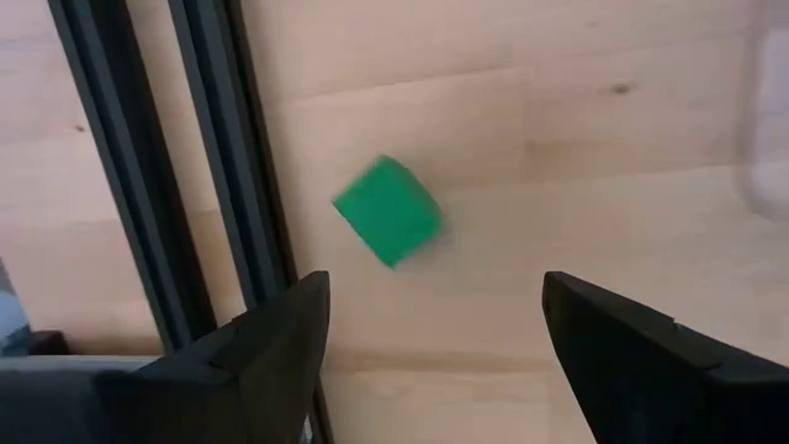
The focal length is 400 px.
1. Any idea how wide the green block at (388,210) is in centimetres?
3.8
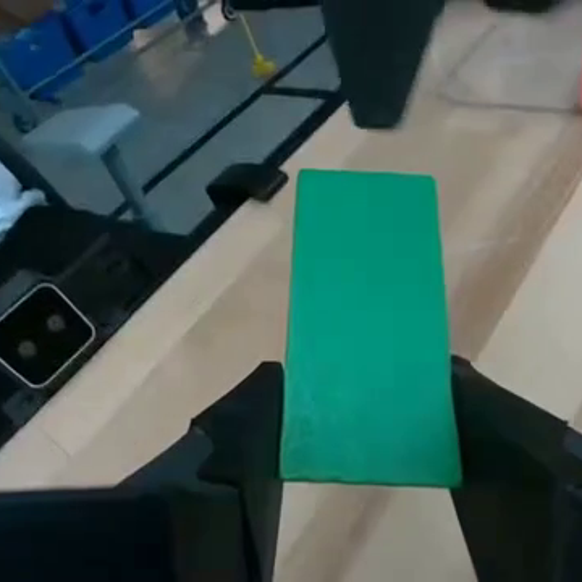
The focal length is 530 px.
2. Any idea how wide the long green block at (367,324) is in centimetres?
3.0
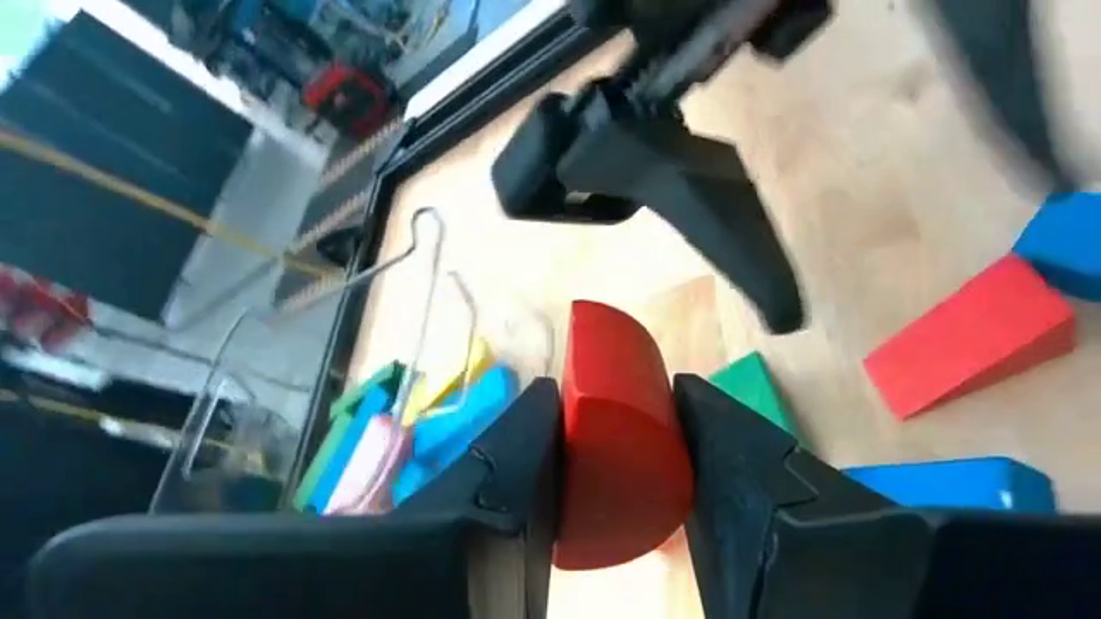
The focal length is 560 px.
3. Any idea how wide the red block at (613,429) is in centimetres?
1.8
